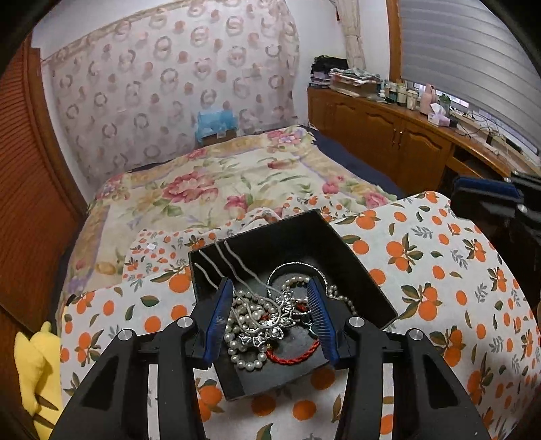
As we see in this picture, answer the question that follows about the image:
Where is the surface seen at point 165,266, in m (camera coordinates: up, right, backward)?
(-0.108, -0.313, -0.561)

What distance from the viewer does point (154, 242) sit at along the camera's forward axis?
610 millimetres

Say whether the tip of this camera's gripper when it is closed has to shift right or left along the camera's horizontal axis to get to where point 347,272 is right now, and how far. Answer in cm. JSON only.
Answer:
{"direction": "right", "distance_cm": 6.8}

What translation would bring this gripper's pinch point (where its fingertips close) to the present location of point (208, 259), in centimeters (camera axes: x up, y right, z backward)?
(0.9, -5.4, -4.8)

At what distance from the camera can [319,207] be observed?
687 mm

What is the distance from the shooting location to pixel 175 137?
1.626 meters

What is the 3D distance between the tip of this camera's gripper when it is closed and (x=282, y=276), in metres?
0.084

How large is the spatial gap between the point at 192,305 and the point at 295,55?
2175 millimetres

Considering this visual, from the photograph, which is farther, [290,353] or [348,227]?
[348,227]

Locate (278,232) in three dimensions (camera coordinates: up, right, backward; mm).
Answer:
(-2, 8, -197)

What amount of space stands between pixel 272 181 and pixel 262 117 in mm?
1279

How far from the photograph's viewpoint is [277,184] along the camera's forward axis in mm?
841

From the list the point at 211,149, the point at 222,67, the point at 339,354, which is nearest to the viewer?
the point at 339,354

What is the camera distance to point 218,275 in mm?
189

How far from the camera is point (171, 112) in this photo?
1.461 meters

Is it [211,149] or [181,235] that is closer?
[181,235]

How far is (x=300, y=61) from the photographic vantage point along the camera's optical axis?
5.062 feet

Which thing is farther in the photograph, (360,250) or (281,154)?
(281,154)

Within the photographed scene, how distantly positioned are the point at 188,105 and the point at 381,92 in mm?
1648

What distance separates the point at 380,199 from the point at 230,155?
0.809 meters

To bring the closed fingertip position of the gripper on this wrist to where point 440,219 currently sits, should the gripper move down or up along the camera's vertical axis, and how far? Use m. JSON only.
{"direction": "up", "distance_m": 0.053}

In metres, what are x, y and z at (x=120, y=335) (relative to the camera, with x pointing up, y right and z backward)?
(-0.043, -0.061, -0.060)

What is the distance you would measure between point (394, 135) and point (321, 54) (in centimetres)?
123.2

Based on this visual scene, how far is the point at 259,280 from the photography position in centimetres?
20.7

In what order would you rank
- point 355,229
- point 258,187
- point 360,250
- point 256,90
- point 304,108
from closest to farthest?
point 360,250 → point 355,229 → point 258,187 → point 256,90 → point 304,108

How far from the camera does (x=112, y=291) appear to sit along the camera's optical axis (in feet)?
0.672

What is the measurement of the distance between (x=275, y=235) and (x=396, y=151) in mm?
1397
